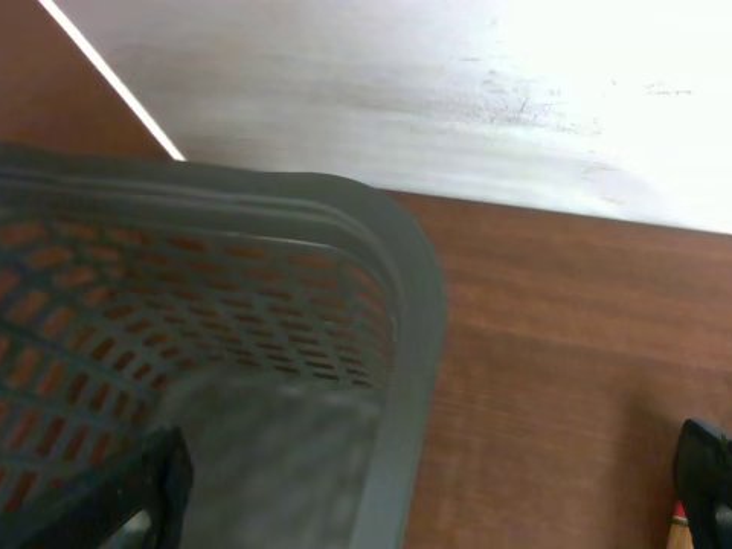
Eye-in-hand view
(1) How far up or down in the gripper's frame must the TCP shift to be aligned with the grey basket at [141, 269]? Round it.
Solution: It's 0.06 m down.
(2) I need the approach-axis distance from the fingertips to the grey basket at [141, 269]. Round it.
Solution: 0.21 m or so.
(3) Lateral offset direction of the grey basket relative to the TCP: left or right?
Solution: It's left for the grey basket.
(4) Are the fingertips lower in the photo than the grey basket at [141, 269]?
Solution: Yes.
